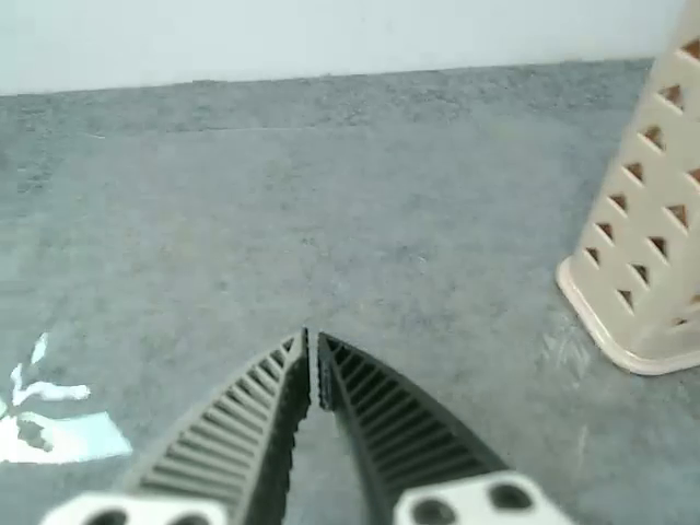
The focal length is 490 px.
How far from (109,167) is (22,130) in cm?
11.1

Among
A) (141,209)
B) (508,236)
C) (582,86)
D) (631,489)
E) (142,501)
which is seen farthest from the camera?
(582,86)

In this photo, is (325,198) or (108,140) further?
(108,140)

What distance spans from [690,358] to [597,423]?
5.1 cm

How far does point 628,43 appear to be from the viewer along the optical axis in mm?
432

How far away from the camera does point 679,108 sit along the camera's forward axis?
0.174 metres

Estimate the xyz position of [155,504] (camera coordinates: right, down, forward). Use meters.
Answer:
(-0.028, 0.035, 0.073)

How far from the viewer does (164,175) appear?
1.158ft

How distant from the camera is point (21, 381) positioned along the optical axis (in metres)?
0.234

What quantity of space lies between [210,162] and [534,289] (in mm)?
241

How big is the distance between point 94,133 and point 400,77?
263 mm

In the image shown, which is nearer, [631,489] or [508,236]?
[631,489]

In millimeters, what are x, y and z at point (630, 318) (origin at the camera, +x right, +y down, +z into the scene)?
(123, 24, 216)

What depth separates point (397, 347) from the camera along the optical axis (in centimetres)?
24.2

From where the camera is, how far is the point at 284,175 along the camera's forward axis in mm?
349

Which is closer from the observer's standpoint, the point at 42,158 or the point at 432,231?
the point at 432,231

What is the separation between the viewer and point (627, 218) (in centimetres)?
20.6

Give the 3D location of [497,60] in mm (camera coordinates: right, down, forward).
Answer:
(131, -179, 436)

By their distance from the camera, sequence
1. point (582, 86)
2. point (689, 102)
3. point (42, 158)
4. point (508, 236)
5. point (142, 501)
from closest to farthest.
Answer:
point (142, 501)
point (689, 102)
point (508, 236)
point (42, 158)
point (582, 86)

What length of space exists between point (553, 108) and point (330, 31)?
194mm

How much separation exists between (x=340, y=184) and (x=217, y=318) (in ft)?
0.436

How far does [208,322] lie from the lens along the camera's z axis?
0.257 m

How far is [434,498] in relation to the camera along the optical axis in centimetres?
7.3
